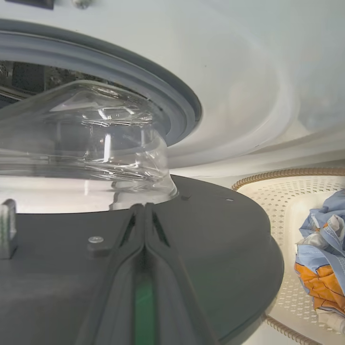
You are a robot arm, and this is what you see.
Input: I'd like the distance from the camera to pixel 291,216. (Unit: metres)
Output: I'd say 0.490 metres.
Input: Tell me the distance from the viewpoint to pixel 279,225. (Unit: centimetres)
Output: I'd estimate 49.0 centimetres.
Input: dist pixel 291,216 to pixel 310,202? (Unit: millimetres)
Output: 41 millimetres
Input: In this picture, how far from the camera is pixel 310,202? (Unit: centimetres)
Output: Close to 47.8 centimetres.
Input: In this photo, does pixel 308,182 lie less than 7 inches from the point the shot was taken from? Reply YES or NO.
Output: NO.
